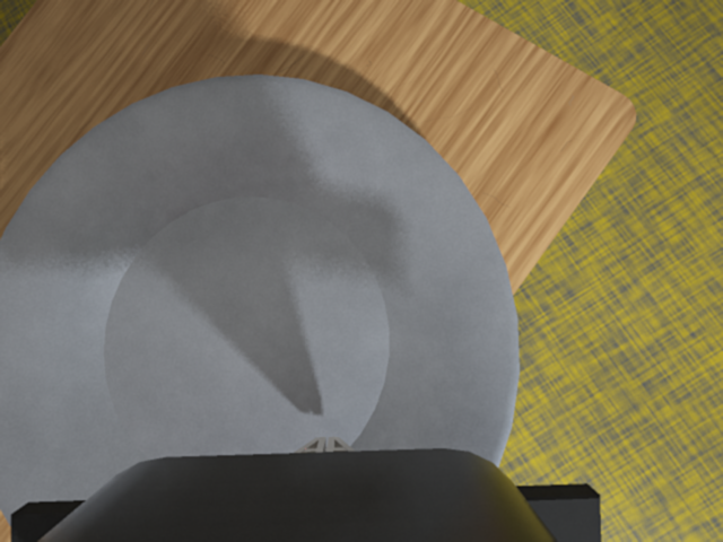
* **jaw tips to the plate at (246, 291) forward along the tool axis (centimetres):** 2.1
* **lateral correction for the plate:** left
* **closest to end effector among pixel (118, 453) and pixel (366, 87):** pixel (118, 453)
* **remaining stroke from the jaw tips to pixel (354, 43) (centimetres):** 3.2
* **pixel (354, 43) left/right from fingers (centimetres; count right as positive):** +0.9
